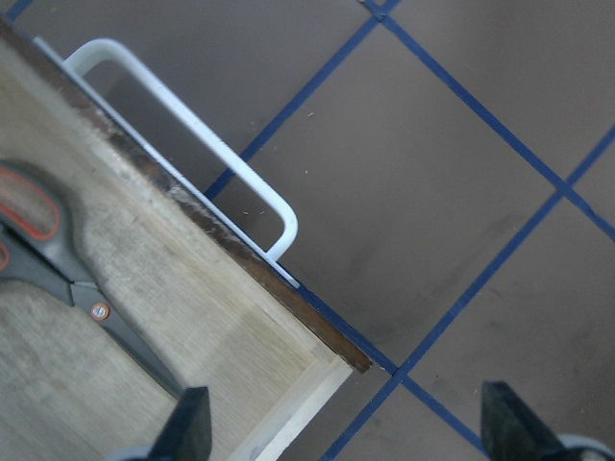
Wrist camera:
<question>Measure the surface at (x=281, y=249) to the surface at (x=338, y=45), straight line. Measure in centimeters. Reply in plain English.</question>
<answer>Between the surface at (x=281, y=249) and the surface at (x=338, y=45), the distance is 24.0cm.</answer>
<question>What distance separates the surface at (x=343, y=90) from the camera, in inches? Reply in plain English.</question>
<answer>The z-distance from the camera to the surface at (x=343, y=90) is 16.3in.</answer>
